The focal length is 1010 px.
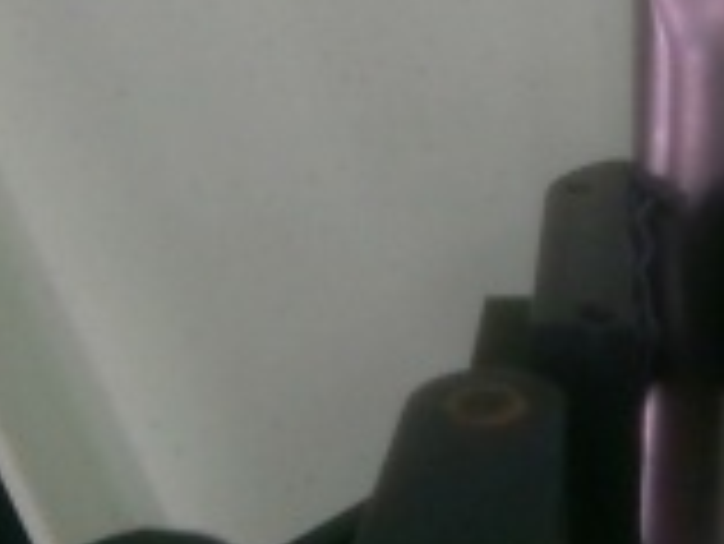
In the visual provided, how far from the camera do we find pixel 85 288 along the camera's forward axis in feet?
0.482

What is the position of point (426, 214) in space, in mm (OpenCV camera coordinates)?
(8, -7, 124)

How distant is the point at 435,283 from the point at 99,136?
0.050 metres

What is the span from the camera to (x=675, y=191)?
85 mm

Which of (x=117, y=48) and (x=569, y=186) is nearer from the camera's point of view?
(x=569, y=186)

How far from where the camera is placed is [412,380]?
128 millimetres

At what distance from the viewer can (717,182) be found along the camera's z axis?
0.275 feet

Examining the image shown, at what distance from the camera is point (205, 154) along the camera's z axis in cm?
13.6

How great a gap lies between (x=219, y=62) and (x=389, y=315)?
39mm

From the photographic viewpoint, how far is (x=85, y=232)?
0.145m

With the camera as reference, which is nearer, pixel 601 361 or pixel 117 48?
pixel 601 361

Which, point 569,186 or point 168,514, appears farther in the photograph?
point 168,514

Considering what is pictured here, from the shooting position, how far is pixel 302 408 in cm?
13.6

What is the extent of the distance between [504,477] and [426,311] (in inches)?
2.54

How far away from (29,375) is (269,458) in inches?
1.30

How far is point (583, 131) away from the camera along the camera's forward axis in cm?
11.3

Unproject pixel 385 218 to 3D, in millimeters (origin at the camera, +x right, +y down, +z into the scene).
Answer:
(3, -7, 126)
